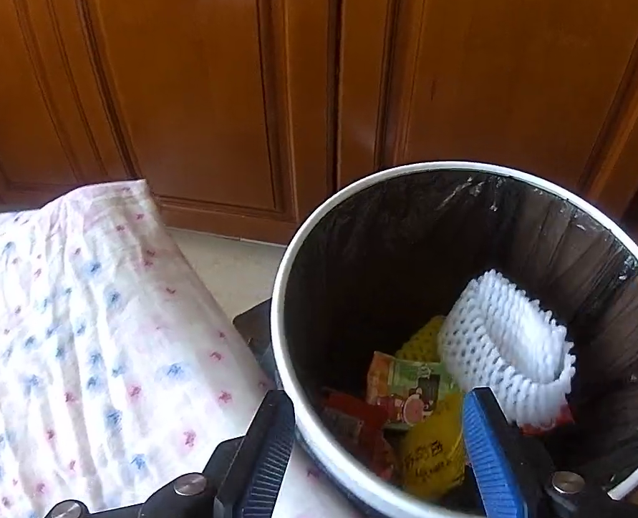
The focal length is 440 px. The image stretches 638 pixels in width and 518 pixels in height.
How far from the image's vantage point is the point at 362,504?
0.479 ft

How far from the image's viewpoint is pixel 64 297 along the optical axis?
23.0cm

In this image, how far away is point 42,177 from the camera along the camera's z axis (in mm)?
837

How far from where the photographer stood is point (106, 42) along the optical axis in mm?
565

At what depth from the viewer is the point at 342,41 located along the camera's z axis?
50.4 cm

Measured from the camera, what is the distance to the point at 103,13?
1.733 ft

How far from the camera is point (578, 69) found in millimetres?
444

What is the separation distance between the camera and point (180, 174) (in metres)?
0.742

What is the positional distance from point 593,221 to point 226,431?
221 millimetres

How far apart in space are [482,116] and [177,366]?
1.617ft

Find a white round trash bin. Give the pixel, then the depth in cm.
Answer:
(299, 255), 20.8 cm

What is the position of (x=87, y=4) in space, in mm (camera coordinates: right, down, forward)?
(-352, -373, 519)

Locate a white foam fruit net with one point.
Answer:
(507, 348)

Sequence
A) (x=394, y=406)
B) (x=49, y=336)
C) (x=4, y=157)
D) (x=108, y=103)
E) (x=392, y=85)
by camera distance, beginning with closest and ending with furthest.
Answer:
1. (x=49, y=336)
2. (x=394, y=406)
3. (x=392, y=85)
4. (x=108, y=103)
5. (x=4, y=157)

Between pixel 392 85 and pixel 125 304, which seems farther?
pixel 392 85

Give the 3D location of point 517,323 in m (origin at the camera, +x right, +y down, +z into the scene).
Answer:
(0.104, 0.033, 0.220)

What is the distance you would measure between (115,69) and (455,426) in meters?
0.666

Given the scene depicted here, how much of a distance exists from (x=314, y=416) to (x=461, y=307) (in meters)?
0.132

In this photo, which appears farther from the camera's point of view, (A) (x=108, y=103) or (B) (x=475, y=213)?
(A) (x=108, y=103)
